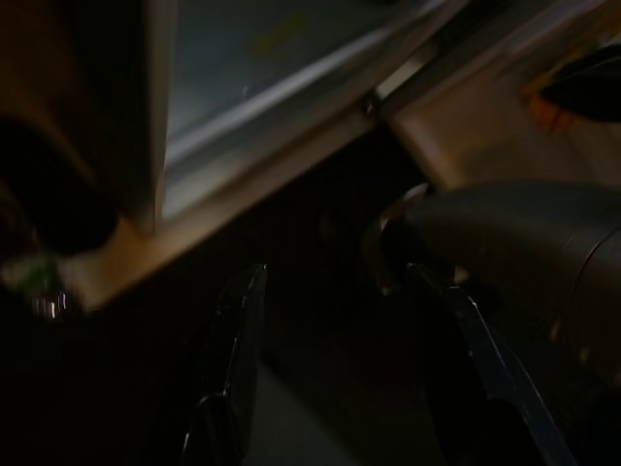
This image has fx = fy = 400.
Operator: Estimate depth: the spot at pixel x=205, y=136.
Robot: Looks like 0.392 meters.
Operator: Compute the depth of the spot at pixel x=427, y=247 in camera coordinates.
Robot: Maybe 0.368 meters.
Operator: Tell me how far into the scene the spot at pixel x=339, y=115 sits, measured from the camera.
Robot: Roughly 0.791 meters.
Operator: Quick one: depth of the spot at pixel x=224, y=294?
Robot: 0.090 meters or so.
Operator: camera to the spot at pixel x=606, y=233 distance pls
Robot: 0.200 meters, roughly.
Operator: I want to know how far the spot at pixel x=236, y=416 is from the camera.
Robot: Looks like 0.070 meters.
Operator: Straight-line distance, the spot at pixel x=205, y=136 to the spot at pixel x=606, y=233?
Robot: Around 0.334 meters.
